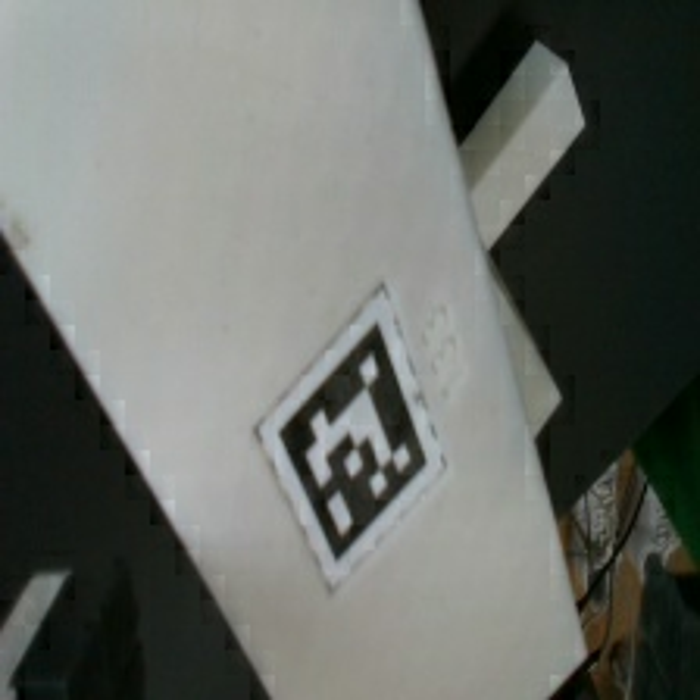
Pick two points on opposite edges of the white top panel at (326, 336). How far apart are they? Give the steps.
Real span ≈ 6.4 cm
Endpoints: (96, 394), (496, 294)
Apparent span = √((496 - 96)² + (394 - 294)²) = 412 px
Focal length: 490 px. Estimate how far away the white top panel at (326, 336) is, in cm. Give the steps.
Distance = focal length · real span / apparent span = 490 · 6.4 / 412 = 7.6 cm
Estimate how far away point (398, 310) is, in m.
0.081
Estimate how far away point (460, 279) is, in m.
0.082
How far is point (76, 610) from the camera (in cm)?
6.5
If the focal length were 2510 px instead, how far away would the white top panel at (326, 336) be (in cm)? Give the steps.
Distance = focal length · real span / apparent span = 2510 · 6.4 / 412 = 39.0 cm
